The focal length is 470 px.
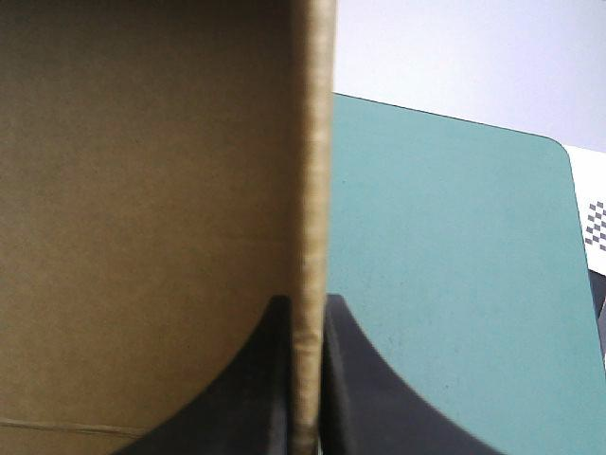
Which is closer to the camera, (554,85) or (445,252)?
(445,252)

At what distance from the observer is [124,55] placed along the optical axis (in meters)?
0.156

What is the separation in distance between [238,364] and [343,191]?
1.567ft

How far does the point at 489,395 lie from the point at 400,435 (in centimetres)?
46.7

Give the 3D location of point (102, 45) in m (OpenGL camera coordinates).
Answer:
(-0.066, 0.053, -0.156)

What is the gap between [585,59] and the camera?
0.867m

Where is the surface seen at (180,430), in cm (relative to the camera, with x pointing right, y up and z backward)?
(-1.7, -3.1, -6.4)

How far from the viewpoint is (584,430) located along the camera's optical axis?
0.466 m

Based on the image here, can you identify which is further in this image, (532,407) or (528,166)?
(528,166)

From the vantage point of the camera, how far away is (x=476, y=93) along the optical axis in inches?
31.44

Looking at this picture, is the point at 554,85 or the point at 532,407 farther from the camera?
the point at 554,85

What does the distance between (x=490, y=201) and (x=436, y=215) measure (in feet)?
0.253

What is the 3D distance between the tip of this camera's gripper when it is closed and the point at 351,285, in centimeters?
39.0

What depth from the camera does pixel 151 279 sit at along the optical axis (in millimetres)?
165

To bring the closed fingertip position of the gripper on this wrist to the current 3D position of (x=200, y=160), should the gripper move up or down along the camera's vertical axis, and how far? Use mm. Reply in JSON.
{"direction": "up", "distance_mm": 47}

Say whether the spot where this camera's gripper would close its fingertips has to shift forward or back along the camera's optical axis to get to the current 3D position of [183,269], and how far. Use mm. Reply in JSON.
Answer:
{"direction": "forward", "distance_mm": 41}

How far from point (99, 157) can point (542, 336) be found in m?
0.500

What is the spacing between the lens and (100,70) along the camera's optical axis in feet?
0.515

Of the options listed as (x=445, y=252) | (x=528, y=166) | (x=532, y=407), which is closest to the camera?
(x=532, y=407)

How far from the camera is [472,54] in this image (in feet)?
2.658

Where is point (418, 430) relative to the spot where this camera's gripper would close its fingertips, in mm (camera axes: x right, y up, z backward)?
(15, 1, 57)

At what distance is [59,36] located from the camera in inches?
6.20

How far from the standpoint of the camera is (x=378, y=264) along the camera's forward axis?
0.520 m

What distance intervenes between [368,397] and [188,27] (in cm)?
12.7

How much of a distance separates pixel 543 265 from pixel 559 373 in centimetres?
11.9

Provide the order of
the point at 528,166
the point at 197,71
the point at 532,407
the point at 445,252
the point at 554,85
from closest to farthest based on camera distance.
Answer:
the point at 197,71
the point at 532,407
the point at 445,252
the point at 528,166
the point at 554,85

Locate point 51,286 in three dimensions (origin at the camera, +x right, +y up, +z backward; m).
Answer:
(-0.089, -0.029, -0.167)
